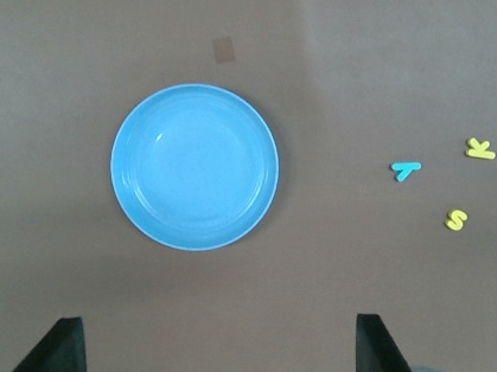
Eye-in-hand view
The blue plate seen at (193, 154) — how wide is it in reality?
(A) 20 centimeters
(B) 11 centimeters
(C) 35 centimeters
(D) 6 centimeters
Answer: (A) 20 centimeters
